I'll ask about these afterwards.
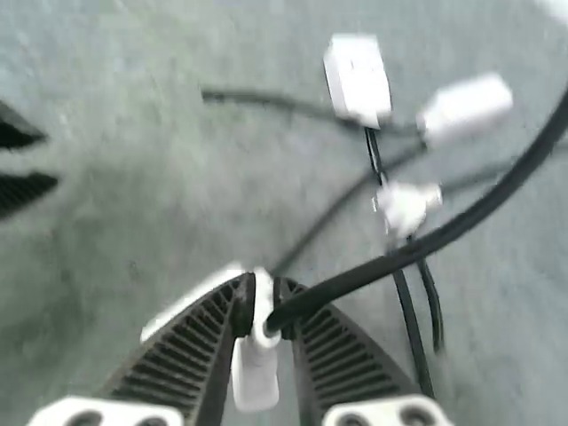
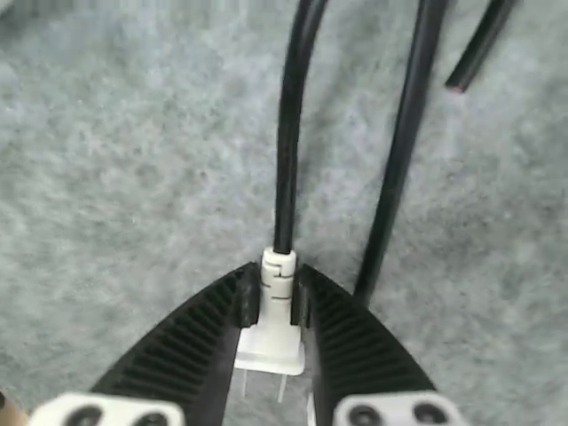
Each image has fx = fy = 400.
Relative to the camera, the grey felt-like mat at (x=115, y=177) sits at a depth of twelve centimetres.
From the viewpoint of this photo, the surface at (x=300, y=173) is twelve centimetres away.
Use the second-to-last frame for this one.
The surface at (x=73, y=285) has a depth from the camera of eighteen centimetres.
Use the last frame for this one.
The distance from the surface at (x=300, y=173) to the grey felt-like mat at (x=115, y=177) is six centimetres.
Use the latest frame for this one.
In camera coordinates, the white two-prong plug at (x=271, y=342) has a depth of fourteen centimetres.
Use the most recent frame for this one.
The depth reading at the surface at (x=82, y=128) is twelve centimetres.
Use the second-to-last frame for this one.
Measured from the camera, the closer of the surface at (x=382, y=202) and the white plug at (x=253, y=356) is the white plug at (x=253, y=356).
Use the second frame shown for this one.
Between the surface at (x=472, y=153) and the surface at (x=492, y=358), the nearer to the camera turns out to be the surface at (x=472, y=153).
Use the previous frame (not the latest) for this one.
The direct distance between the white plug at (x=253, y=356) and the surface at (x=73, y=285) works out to ten centimetres.
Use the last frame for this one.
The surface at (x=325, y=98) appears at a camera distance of eleven centimetres.
